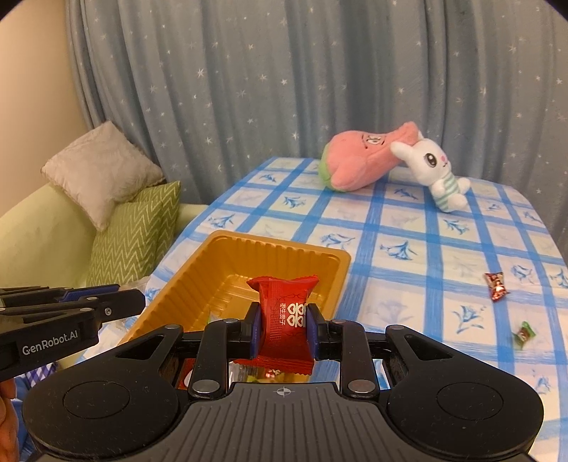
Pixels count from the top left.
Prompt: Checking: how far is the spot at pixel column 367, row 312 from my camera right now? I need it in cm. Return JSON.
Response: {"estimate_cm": 33.4}

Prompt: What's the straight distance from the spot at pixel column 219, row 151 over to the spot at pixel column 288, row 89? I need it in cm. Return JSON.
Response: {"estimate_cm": 36.1}

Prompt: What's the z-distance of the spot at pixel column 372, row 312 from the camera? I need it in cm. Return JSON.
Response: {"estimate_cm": 33.3}

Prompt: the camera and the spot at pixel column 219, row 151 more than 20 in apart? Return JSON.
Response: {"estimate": true}

